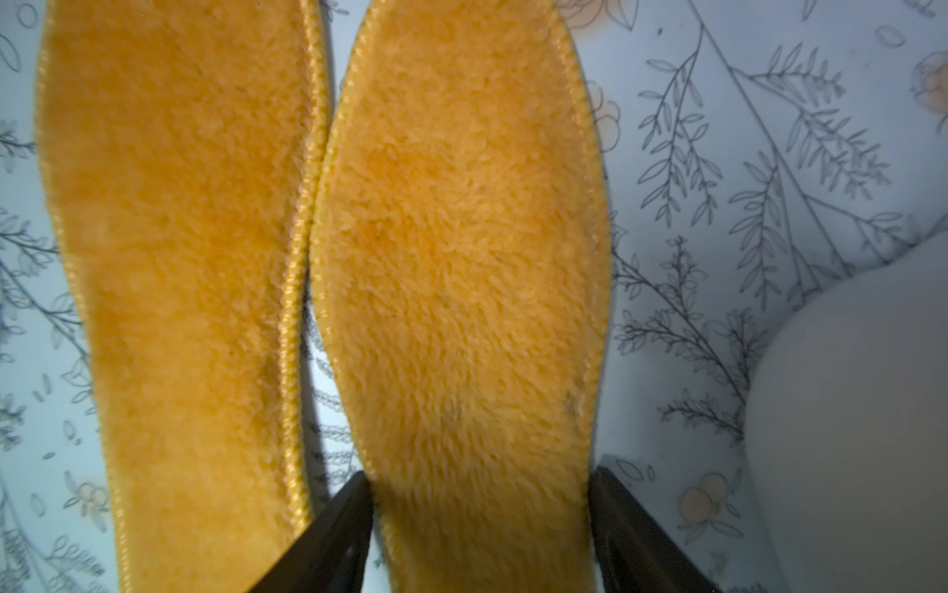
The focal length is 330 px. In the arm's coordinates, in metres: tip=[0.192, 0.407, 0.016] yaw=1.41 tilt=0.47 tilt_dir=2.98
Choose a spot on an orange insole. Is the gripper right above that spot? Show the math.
Orange insole: pixel (461, 256)
Spot straight below the gripper: (480, 488)
Error right in the picture ≈ -0.005 m
Error up in the picture ≈ 0.062 m
Picture right, in the arm's axes = (cos(yaw), sin(yaw)) = (cos(1.41), sin(1.41)) = (0.160, 0.987)
Picture up, in the arm's axes = (-sin(yaw), cos(yaw)) = (-0.987, 0.160)
Move = error right · picture right + error up · picture up = -0.005 · (0.160, 0.987) + 0.062 · (-0.987, 0.160) = (-0.062, 0.005) m
Goal = tip + move = (0.192, 0.407) + (-0.062, 0.005) = (0.130, 0.412) m
Length of the move = √((-0.062)² + 0.005²) = 0.062 m
Lined up (within 0.02 m)? 0.062 ≥ 0.02, so no
